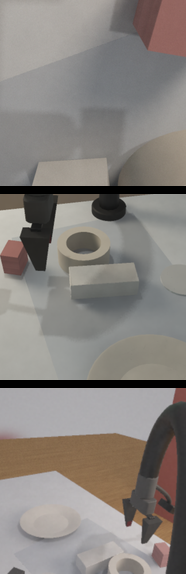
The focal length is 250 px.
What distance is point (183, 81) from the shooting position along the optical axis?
0.563 ft

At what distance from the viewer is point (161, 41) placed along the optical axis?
10.7 cm

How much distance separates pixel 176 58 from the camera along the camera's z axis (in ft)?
0.539

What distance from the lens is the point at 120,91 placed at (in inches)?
6.91

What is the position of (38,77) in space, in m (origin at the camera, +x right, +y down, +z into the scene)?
(-0.037, -0.011, 0.172)

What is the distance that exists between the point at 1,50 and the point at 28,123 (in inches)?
2.29

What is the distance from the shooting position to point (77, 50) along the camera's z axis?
163 mm

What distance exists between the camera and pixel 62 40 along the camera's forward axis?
0.524 ft

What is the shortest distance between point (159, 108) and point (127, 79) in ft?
0.109

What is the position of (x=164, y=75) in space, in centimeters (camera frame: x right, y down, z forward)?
(4.7, -1.2, 17.0)

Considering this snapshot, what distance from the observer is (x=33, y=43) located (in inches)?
6.34

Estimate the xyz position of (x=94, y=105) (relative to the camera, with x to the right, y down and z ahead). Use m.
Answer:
(0.001, 0.009, 0.181)

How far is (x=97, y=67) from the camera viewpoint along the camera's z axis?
16.8cm

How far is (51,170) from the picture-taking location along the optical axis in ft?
0.641
